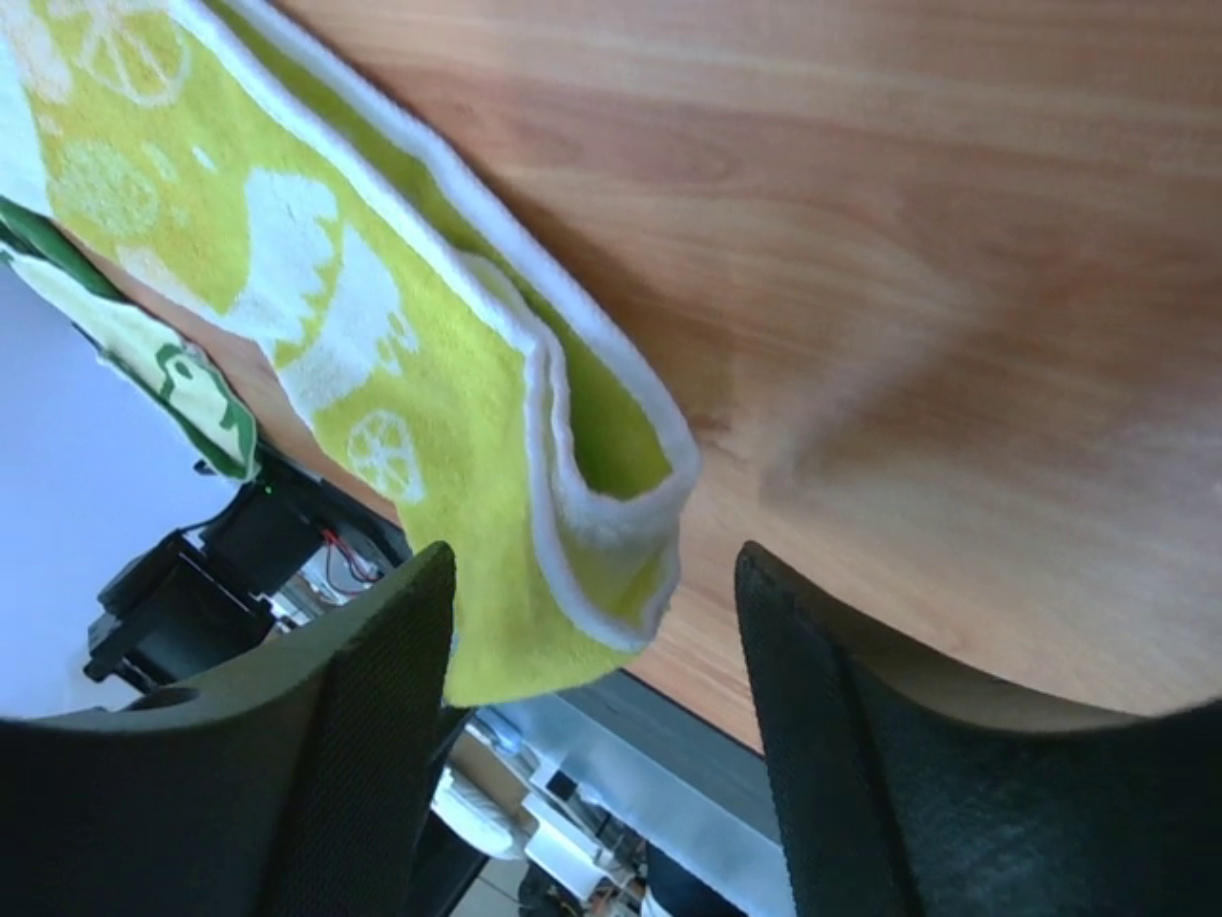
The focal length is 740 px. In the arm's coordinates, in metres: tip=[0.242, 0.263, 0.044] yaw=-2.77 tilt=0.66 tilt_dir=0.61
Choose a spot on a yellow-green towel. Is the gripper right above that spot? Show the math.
Yellow-green towel: pixel (193, 134)
Going straight down, the gripper lands at: (597, 556)
Offset right in the image ≈ -0.127 m
Offset up in the image ≈ 0.035 m
Image right, in the arm's axes = (cos(yaw), sin(yaw)) = (cos(-2.77), sin(-2.77)) = (-0.932, -0.363)
Image up, in the arm's axes = (-sin(yaw), cos(yaw)) = (0.363, -0.932)
Move = offset right × image right + offset up × image up = -0.127 × (-0.932, -0.363) + 0.035 × (0.363, -0.932) = (0.131, 0.013) m
New position = tip + move = (0.242, 0.263) + (0.131, 0.013) = (0.373, 0.276) m
Length of the move = √(0.131² + 0.013²) = 0.132 m
Lined up (within 0.02 m)? 0.132 ≥ 0.02, so no
